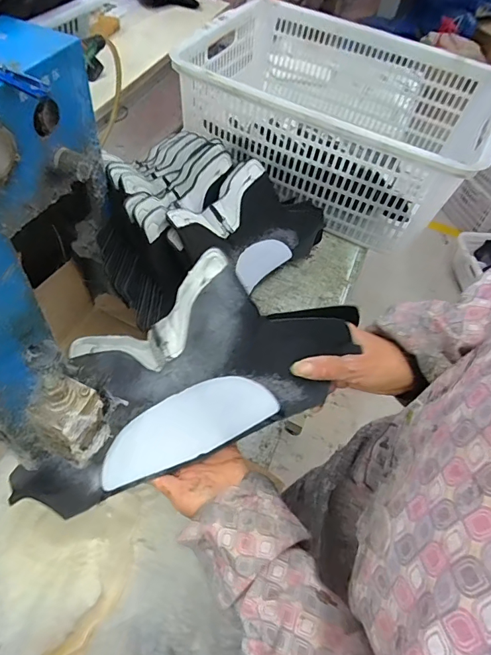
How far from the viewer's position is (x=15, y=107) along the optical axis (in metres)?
0.40

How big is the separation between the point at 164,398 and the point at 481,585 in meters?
0.32

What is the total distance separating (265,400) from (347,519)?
14.9 centimetres

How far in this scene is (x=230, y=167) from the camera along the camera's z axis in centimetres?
68.0

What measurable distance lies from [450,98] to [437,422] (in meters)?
0.89

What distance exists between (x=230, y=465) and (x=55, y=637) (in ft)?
1.06

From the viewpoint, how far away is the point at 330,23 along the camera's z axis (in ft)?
2.96

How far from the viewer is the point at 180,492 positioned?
0.41 meters

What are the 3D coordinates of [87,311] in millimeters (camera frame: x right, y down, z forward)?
(-291, -29, 766)

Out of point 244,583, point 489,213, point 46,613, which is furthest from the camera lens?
point 489,213

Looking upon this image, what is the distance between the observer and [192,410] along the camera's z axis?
446mm

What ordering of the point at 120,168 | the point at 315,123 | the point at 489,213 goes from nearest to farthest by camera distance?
the point at 120,168
the point at 315,123
the point at 489,213

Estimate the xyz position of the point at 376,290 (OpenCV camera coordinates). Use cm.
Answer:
(58.1, -17.1, 195.3)

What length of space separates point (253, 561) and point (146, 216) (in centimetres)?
43.9

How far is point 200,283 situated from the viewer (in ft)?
1.53

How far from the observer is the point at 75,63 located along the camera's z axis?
1.467ft

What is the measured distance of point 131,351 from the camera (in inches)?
19.73

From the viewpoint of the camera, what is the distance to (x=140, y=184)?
25.17 inches

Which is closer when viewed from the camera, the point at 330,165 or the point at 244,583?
the point at 244,583

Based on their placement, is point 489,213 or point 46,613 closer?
point 46,613

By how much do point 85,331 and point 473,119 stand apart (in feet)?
2.94

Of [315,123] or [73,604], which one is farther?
[315,123]

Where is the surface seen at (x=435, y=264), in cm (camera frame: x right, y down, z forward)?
(81.7, -27.4, 189.4)
